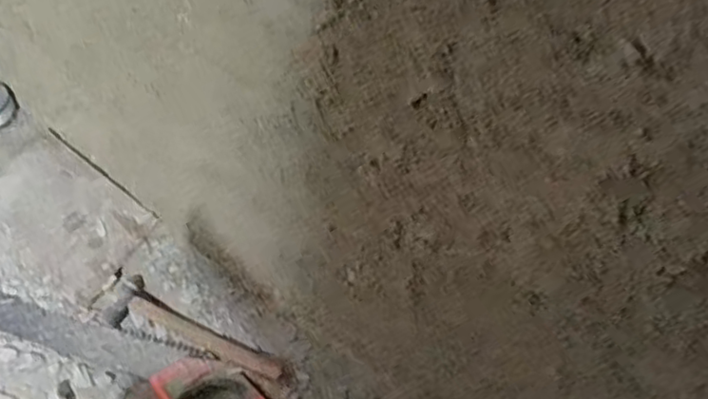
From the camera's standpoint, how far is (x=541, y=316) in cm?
62.5

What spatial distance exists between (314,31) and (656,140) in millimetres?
292

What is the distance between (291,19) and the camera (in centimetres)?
61.7

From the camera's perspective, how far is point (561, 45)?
1.543 ft

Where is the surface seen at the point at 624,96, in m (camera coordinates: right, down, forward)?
(0.170, -0.066, 0.459)

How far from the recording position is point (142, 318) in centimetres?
99.7

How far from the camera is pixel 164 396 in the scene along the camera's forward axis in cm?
89.5

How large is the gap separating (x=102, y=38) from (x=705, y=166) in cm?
71.7

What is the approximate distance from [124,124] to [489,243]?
59.4cm

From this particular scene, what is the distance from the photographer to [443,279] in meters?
0.688

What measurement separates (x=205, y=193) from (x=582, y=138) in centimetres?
56.0

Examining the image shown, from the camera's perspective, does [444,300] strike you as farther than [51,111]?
No

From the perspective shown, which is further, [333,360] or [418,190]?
[333,360]

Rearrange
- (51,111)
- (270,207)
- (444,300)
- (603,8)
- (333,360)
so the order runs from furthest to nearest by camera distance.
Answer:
1. (51,111)
2. (333,360)
3. (270,207)
4. (444,300)
5. (603,8)

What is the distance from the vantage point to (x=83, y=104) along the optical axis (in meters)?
1.020

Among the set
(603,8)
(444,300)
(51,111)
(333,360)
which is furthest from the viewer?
(51,111)

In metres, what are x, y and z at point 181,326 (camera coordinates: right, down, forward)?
(-0.258, 0.189, 0.982)

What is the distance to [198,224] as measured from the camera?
3.253ft

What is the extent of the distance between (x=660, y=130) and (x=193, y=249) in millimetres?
729

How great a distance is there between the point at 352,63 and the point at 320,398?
1.654 ft

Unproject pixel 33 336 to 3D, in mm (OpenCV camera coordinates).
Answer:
(-485, 208, 971)

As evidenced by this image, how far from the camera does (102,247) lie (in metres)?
1.045
